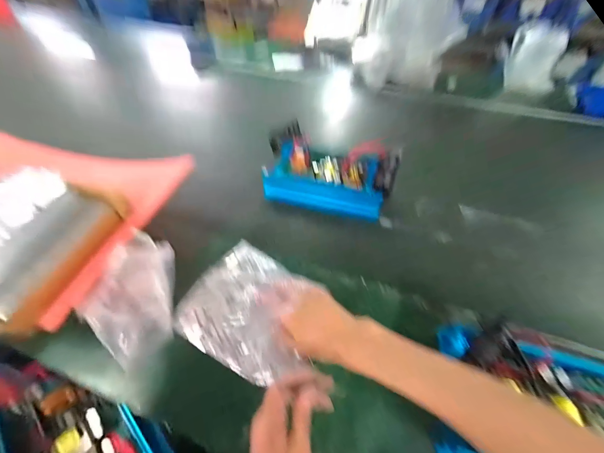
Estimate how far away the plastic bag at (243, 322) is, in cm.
40.3
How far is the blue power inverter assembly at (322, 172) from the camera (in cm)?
60.3
